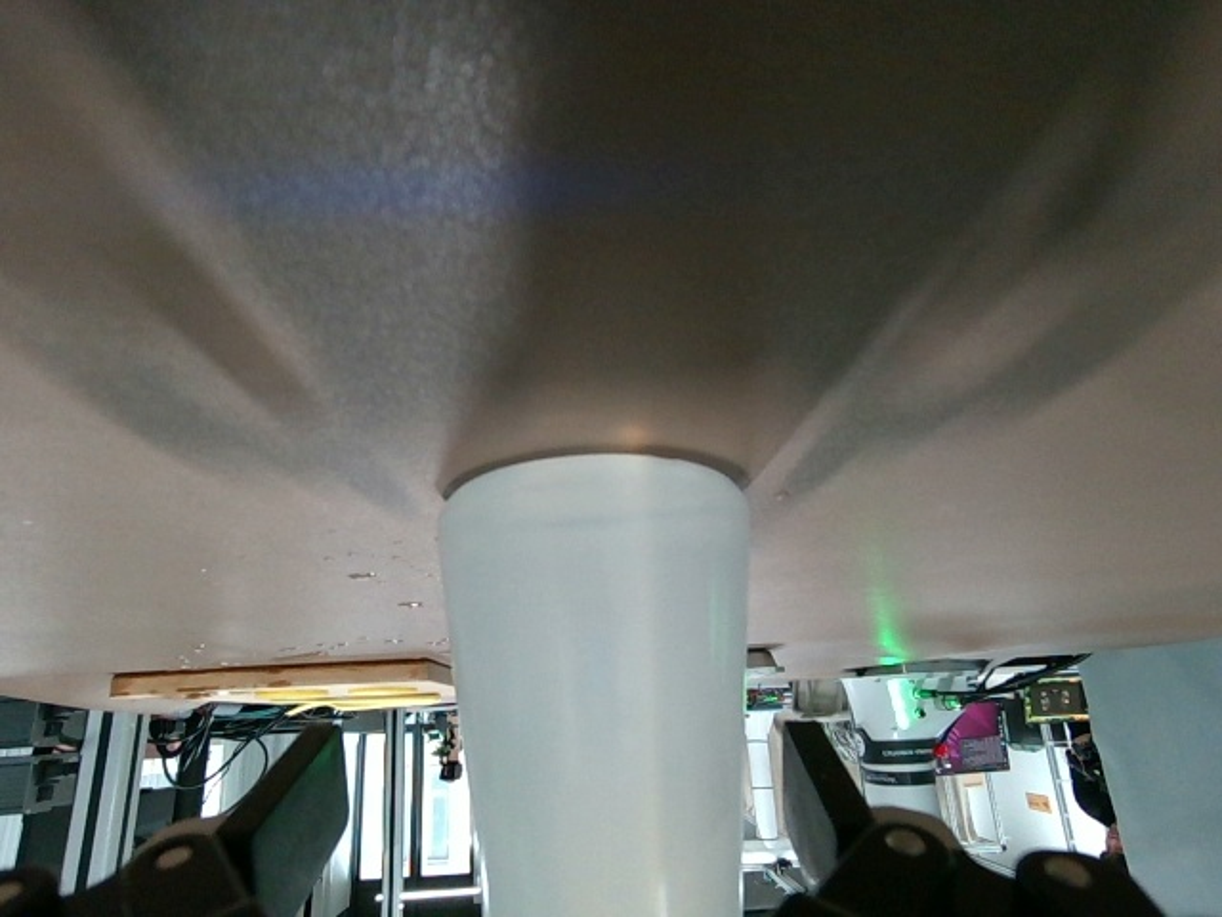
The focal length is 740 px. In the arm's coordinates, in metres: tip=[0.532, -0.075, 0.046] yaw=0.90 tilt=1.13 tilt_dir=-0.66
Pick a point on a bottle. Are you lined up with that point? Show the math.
Bottle: pixel (594, 669)
Spot straight below the gripper: (562, 510)
Offset right in the image ≈ 0.007 m
Offset up in the image ≈ 0.028 m, ignoring height (the point only appears below the landing spot because of the viewpoint)
Image right, in the arm's axes = (cos(yaw), sin(yaw)) = (cos(0.90), sin(0.90)) = (0.622, 0.783)
Image up, in the arm's axes = (-sin(yaw), cos(yaw)) = (-0.783, 0.622)
Move = offset right * image right + offset up * image up = 0.007 * (0.622, 0.783) + 0.028 * (-0.783, 0.622) = (-0.018, 0.023) m
New position = tip + move = (0.532, -0.075) + (-0.018, 0.023) = (0.514, -0.052) m
Distance to move = sqrt((-0.018)^2 + 0.023^2) = 0.029 m
Lined up (within 0.02 m)? 0.029 >= 0.02, so no
